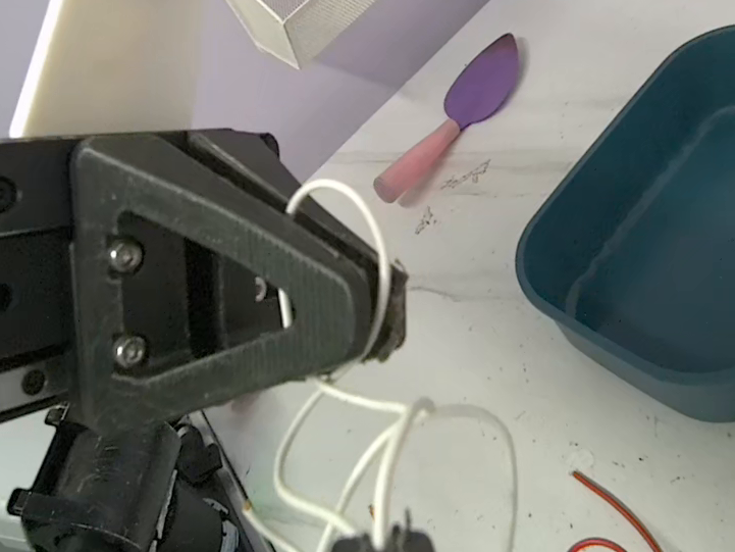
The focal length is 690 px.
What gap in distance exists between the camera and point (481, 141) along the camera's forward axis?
0.62m

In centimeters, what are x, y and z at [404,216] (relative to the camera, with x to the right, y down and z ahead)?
(3.3, -5.3, 61.1)

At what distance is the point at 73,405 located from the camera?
170mm

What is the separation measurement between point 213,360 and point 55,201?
0.169 feet

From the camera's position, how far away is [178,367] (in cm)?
16.6

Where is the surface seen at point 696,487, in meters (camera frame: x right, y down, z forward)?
(0.172, 0.100, 0.374)

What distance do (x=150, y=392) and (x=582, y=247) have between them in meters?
0.37

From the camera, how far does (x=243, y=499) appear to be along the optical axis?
519 millimetres

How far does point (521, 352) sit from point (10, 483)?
312 mm

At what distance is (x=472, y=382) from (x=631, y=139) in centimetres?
19.0

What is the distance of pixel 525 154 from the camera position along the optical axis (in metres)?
0.58

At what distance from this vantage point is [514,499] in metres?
0.41

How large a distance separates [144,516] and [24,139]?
302 millimetres

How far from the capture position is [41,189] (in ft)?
0.51

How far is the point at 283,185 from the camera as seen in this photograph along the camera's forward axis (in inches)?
6.35

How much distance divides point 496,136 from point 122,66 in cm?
48.2

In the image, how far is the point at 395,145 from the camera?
0.68 m

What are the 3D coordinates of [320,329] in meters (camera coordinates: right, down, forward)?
(-0.009, 0.008, 0.130)
